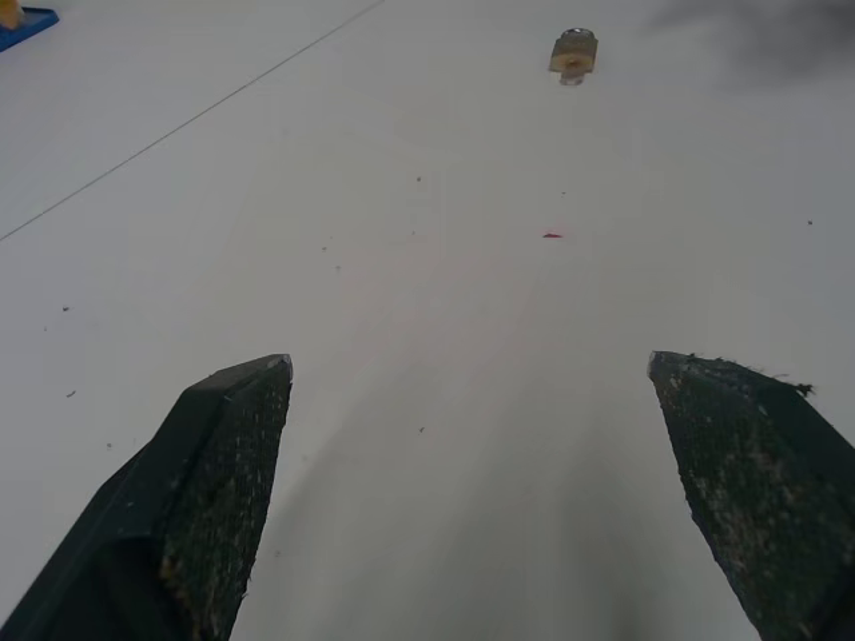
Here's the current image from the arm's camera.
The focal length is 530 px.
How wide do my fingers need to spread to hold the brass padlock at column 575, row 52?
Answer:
around 0.9in
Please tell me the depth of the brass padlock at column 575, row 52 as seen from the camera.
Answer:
around 11.2in
